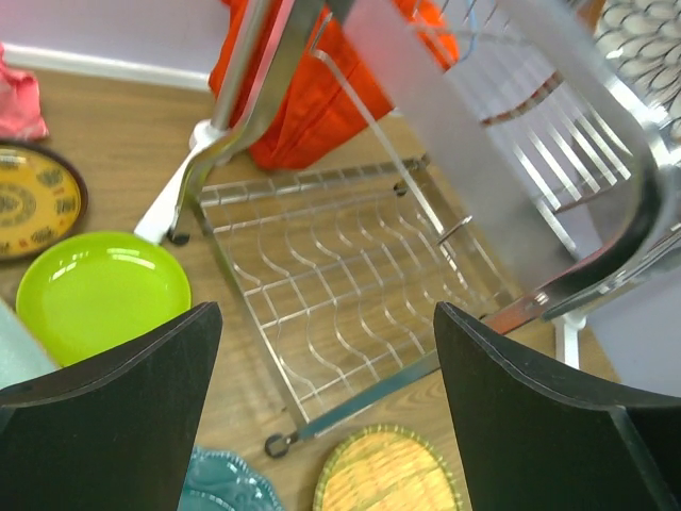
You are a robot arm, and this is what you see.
Is the spot at pixel (563, 399) or is the spot at pixel (32, 129) the farther one from the camera?

spot at pixel (32, 129)

In this picture, how far from the camera is the spot at pixel (471, 108)? Answer in millimetres. Leave out the unit.

175

What depth does the camera see the spot at pixel (165, 490) at? Answer in millimetres. Leave out the unit.

105

Is it the spot at pixel (527, 303) or the spot at pixel (543, 95) that's closer to the camera?

spot at pixel (527, 303)

Is it more than 1000 millimeters from the camera to the spot at pixel (88, 50)? (yes/no)

no

